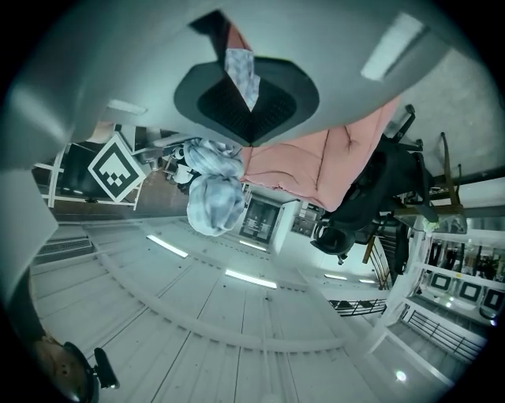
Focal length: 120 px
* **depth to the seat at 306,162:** 0.5 meters.
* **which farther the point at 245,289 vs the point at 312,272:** The point at 312,272.
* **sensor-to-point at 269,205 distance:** 5.0 meters.
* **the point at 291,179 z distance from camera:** 0.6 meters.
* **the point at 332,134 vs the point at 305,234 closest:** The point at 332,134.
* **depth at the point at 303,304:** 2.4 meters.
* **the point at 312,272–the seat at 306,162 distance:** 5.4 meters.
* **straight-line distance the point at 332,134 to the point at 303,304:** 3.7 meters.
